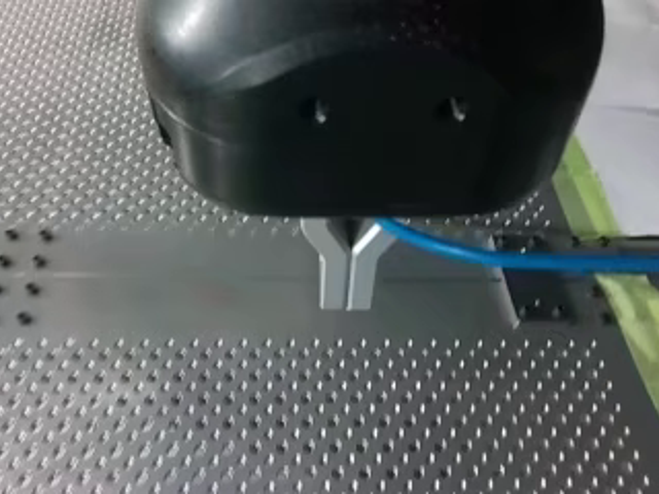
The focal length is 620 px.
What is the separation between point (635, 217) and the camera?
2.147ft

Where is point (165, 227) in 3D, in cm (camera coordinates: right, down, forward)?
(-15.4, -1.8, 58.1)

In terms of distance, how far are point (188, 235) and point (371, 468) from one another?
266mm

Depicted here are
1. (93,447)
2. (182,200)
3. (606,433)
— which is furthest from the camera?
(182,200)

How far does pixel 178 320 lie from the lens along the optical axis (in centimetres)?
51.8

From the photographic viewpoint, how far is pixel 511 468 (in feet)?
1.536

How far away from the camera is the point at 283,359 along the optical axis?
505 millimetres

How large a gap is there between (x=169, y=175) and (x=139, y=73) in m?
0.176

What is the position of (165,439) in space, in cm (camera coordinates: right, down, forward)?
(-12.0, 14.2, 45.2)

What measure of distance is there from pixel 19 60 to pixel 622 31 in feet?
2.631

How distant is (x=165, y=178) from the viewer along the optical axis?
622 millimetres

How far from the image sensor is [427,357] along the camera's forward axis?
1.711ft

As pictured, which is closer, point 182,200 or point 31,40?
point 182,200

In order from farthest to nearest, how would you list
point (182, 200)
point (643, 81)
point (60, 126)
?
point (643, 81), point (60, 126), point (182, 200)

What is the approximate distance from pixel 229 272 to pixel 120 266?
0.096 metres

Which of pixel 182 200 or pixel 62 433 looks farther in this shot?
pixel 182 200

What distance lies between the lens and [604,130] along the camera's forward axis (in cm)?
74.0

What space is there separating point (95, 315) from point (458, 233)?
1.121ft

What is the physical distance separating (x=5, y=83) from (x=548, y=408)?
0.646 metres

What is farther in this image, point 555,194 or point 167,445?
point 555,194

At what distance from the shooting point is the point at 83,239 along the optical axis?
0.561 metres

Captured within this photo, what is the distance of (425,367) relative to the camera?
0.515m

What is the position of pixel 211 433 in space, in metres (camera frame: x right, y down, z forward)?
(-0.088, 0.139, 0.459)
